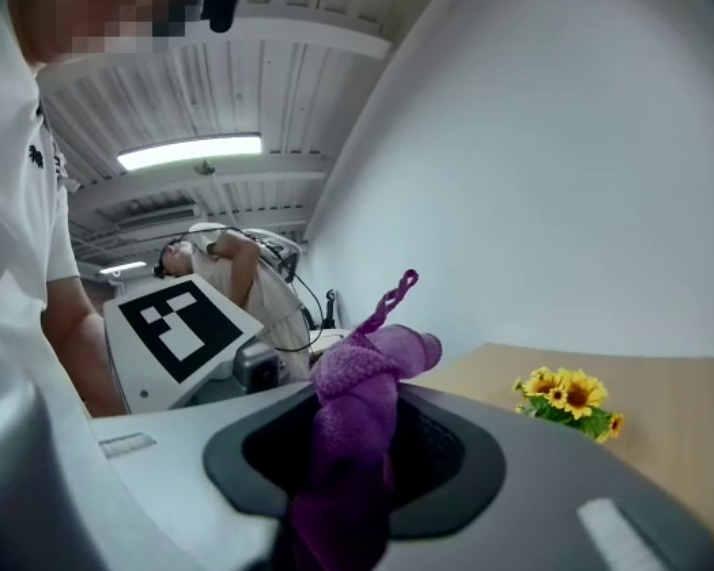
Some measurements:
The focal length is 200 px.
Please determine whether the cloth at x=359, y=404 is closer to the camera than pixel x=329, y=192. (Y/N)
Y
